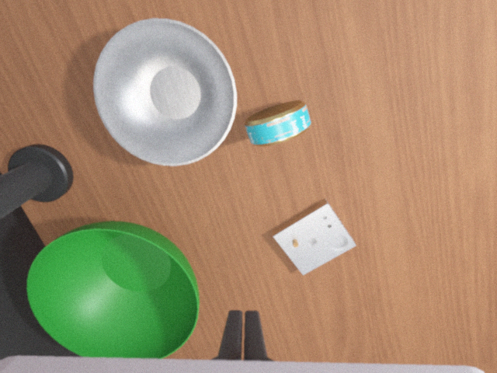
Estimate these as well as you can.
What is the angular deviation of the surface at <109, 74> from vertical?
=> Roughly 25 deg.
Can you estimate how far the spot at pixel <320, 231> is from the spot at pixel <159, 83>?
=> Roughly 331 mm.
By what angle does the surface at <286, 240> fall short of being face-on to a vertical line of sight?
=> Roughly 0 deg.
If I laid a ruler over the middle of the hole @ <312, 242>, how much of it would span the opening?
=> Roughly 16 mm.
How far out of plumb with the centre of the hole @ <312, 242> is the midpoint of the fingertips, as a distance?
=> Roughly 212 mm.
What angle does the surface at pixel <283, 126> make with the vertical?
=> Roughly 83 deg.
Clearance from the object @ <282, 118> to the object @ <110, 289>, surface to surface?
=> Roughly 183 mm.
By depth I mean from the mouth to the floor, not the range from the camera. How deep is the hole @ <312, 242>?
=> Roughly 8 mm.
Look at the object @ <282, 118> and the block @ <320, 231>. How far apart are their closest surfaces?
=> Roughly 131 mm.
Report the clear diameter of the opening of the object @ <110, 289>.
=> Roughly 244 mm.
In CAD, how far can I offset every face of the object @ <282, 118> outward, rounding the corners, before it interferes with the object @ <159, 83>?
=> Roughly 18 mm.
